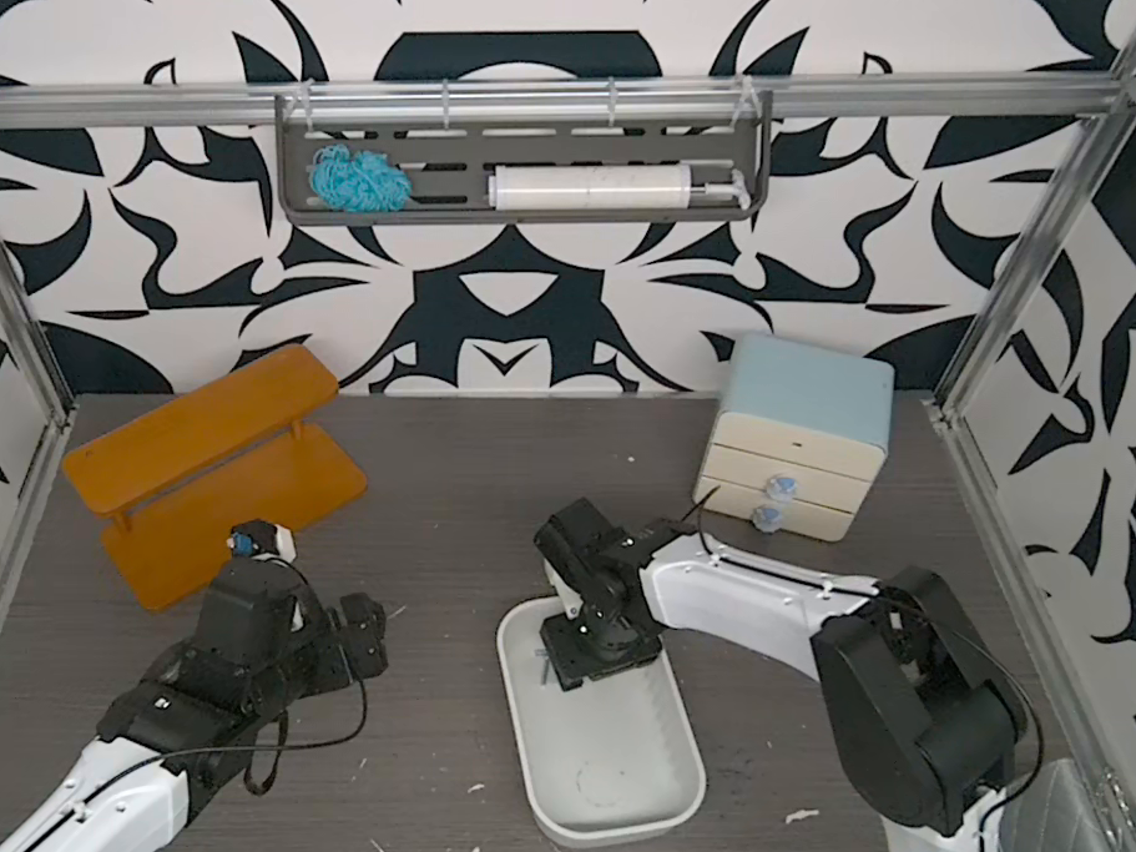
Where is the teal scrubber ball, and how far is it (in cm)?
(343, 175), 92.1 cm
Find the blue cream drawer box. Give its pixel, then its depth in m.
(798, 434), 0.986 m
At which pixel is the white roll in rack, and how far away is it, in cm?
(509, 187), 91.7 cm
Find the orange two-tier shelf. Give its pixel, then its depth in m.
(177, 482), 0.961 m
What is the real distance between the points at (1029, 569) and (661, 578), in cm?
67.1
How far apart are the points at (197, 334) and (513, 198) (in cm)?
47.4
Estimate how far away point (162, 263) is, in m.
1.108
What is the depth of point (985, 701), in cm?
55.2
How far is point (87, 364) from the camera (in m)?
1.215
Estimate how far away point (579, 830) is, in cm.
81.3
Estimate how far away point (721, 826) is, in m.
0.875
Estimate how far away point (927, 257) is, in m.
1.108
